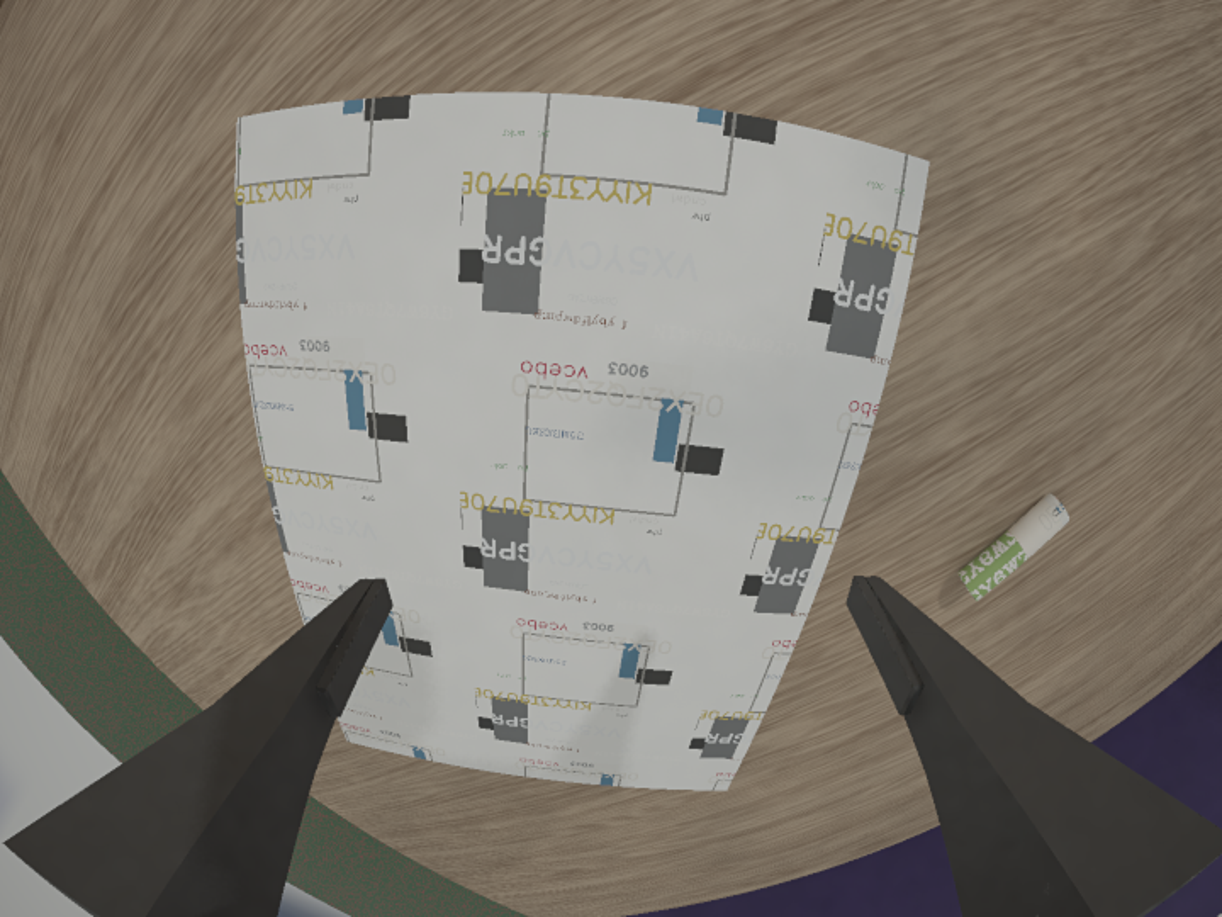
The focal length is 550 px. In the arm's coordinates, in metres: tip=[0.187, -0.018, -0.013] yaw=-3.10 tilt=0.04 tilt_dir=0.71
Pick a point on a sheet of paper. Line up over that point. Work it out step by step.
Sheet of paper: pixel (566, 408)
Where the gripper would land: (626, 425)
Offset right in the picture ≈ -0.018 m
Offset up in the picture ≈ 0.005 m
Picture right, in the arm's axes = (cos(yaw), sin(yaw)) = (cos(-3.10), sin(-3.10)) = (-0.999, -0.042)
Picture up, in the arm's axes = (-sin(yaw), cos(yaw)) = (0.042, -0.999)
Move = offset right × picture right + offset up × picture up = -0.018 × (-0.999, -0.042) + 0.005 × (0.042, -0.999) = (0.018, -0.004) m
Goal = tip + move = (0.187, -0.018) + (0.018, -0.004) = (0.205, -0.022) m
Distance to move = √(0.018² + (-0.004)²) = 0.018 m
Already lined up (within 0.02 m)? 0.018 < 0.02, so yes
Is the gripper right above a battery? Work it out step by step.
Battery: pixel (1014, 545)
Where the gripper would land: (626, 425)
Offset right in the picture ≈ 0.147 m
Offset up in the picture ≈ -0.042 m
Picture right, in the arm's axes = (cos(yaw), sin(yaw)) = (cos(-3.10), sin(-3.10)) = (-0.999, -0.042)
Picture up, in the arm's axes = (-sin(yaw), cos(yaw)) = (0.042, -0.999)
Move = offset right × picture right + offset up × picture up = 0.147 × (-0.999, -0.042) + (-0.042) × (0.042, -0.999) = (-0.149, 0.036) m
Goal = tip + move = (0.187, -0.018) + (-0.149, 0.036) = (0.038, 0.018) m
Distance to move = √((-0.149)² + 0.036²) = 0.153 m
Lined up (within 0.02 m)? 0.153 ≥ 0.02, so no
